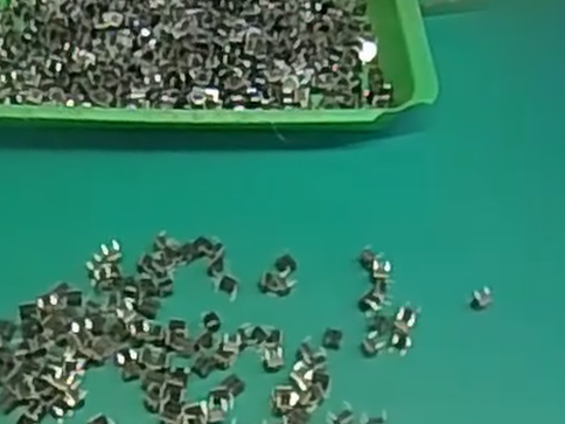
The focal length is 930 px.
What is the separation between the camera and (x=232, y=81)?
0.386 metres

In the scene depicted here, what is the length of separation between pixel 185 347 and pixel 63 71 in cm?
13.0

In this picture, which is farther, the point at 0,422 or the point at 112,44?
the point at 112,44

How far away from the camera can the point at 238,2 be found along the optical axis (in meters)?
0.410

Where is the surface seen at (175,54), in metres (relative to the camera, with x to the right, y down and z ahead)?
(-0.044, -0.065, 0.384)

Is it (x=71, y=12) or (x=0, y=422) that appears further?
(x=71, y=12)

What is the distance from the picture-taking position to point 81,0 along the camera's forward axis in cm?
39.6

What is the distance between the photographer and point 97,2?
1.300 feet

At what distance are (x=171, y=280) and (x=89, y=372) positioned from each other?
4.8cm

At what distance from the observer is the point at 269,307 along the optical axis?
13.49 inches

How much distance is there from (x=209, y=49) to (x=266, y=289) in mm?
108

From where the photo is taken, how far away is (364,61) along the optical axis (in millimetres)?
421

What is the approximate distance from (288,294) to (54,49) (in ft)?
0.472

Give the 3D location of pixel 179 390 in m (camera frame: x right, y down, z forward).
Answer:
(-0.035, 0.060, 0.315)

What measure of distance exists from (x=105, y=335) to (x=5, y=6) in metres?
0.163

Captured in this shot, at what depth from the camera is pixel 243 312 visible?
339 millimetres

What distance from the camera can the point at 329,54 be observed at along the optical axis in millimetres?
414

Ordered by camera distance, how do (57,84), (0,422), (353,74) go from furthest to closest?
(353,74) → (57,84) → (0,422)

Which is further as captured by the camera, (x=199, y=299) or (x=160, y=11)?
(x=160, y=11)

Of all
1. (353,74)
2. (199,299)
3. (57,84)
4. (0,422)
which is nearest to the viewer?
(0,422)

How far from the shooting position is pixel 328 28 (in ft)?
1.379

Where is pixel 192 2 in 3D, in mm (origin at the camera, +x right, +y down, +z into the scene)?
(-39, -90, 400)
